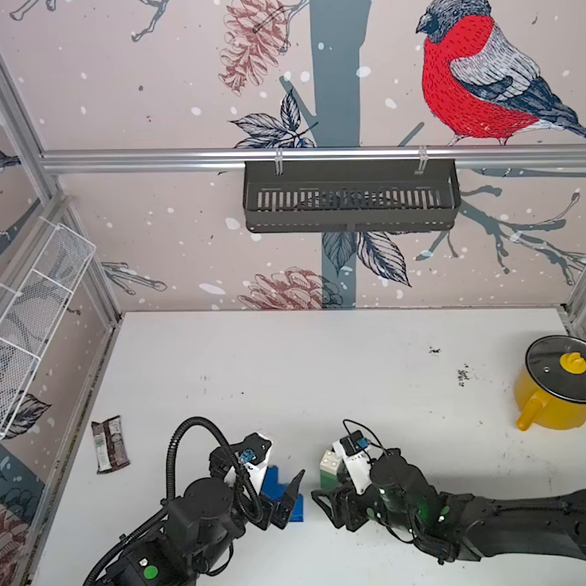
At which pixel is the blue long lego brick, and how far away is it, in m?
(298, 515), 0.870 m
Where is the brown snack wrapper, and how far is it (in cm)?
(111, 452), 96.8 cm
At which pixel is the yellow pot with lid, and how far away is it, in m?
(563, 380), 0.946 m
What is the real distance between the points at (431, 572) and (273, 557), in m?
0.275
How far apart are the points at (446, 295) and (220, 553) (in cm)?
87.8
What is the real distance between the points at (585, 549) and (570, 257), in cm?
88.6
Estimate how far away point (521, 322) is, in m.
1.230
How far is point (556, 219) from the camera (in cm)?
107.6
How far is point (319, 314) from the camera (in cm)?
125.6
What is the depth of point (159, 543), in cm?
60.4
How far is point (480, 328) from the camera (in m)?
1.217
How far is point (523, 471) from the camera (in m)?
0.956
